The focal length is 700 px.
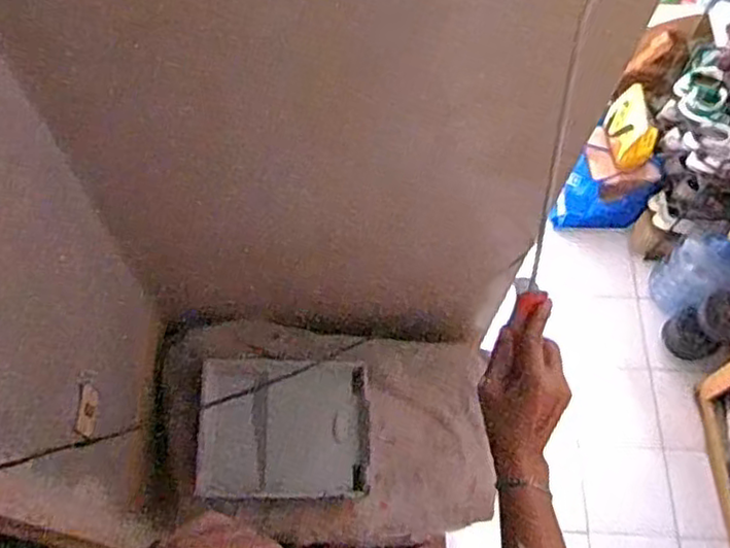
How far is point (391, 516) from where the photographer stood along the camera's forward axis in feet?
4.618

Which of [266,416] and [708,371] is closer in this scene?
[266,416]

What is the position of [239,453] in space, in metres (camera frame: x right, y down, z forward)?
(-0.253, 0.361, 1.389)

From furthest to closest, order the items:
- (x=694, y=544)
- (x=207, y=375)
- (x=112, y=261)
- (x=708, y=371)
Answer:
1. (x=708, y=371)
2. (x=694, y=544)
3. (x=207, y=375)
4. (x=112, y=261)

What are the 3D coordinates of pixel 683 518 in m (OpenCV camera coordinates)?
(0.940, 0.725, 2.141)

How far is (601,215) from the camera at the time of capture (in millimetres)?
2571

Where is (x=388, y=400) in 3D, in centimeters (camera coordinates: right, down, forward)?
(4.7, 25.6, 142.4)

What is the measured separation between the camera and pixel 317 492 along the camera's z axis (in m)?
1.399

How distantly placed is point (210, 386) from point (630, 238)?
177.5 centimetres

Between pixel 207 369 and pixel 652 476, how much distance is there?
5.166 ft

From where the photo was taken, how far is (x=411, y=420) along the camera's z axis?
143.0cm

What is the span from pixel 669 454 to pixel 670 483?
9.3 centimetres

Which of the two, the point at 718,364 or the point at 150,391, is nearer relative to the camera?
the point at 150,391

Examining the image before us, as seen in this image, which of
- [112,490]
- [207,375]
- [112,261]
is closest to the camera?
[112,261]

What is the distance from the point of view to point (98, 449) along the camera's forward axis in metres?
1.128

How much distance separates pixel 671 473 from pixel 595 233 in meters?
0.889

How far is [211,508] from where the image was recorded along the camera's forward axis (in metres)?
1.366

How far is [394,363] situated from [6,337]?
2.595 feet

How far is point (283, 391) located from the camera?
1.413 m

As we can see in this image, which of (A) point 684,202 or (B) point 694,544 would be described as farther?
(A) point 684,202

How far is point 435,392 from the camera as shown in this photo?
1.433 metres

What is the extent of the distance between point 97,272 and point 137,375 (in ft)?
0.806

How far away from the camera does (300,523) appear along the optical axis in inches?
54.76
